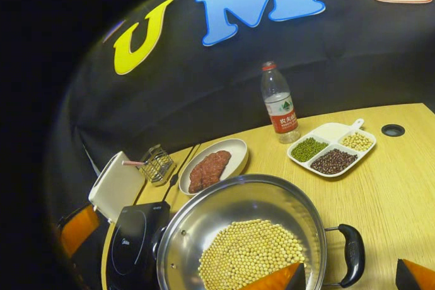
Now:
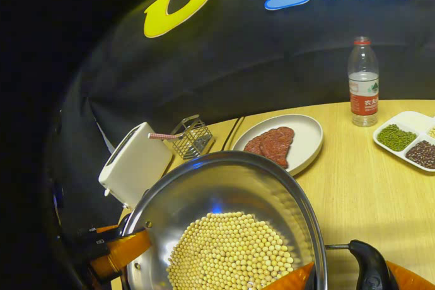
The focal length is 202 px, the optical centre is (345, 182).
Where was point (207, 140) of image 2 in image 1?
[169, 166]
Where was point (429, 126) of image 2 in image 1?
[342, 134]
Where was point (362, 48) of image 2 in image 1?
[269, 73]
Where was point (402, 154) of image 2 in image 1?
[307, 163]
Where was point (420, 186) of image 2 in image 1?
[320, 192]
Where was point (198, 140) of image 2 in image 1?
[163, 166]
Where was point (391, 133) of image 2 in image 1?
[306, 146]
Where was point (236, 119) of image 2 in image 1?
[191, 147]
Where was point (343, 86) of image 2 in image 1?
hidden
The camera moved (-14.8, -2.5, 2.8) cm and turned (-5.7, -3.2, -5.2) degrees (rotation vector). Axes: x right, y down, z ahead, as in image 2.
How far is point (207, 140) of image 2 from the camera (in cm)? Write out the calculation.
In image 1: (169, 166)
Lens distortion: too large to triangulate
Depth ≈ 44.5 cm
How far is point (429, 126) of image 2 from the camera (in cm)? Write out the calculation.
In image 1: (342, 134)
Lens distortion: too large to triangulate
Depth ≈ 39.3 cm
